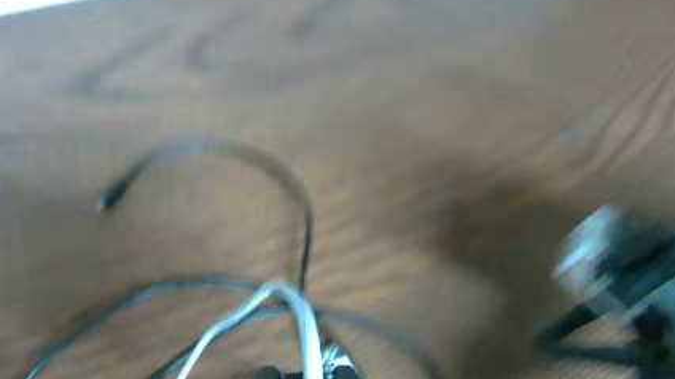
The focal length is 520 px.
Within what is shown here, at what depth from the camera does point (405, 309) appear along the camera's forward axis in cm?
35.8

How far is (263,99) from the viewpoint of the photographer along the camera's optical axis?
42.7cm

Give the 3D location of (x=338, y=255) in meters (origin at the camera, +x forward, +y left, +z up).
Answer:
(0.367, 0.000, -0.047)

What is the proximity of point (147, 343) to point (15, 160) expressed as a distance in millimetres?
161

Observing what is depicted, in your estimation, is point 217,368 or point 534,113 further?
point 534,113

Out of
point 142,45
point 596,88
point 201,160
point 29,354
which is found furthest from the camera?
point 596,88

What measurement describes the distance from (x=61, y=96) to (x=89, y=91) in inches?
0.82

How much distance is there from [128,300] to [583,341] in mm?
300

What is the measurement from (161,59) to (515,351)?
1.156ft

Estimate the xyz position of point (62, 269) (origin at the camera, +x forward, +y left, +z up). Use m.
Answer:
(0.313, 0.173, -0.050)

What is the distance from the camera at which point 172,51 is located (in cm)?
43.0

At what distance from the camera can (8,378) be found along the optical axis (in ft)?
0.897

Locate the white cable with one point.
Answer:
(308,339)

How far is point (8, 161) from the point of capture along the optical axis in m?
0.342

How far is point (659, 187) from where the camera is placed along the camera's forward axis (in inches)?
19.20

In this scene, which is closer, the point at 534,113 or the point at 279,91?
the point at 279,91

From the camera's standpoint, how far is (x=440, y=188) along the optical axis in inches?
16.64

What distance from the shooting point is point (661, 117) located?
0.545 meters
